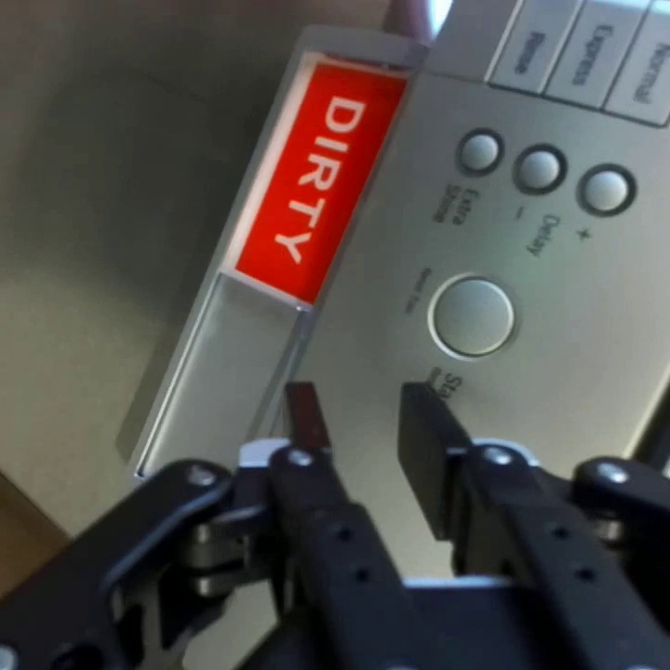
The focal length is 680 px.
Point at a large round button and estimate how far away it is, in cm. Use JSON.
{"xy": [471, 308], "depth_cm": 19.1}
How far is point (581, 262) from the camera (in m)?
0.177
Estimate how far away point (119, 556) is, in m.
0.099
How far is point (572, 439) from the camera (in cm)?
17.6
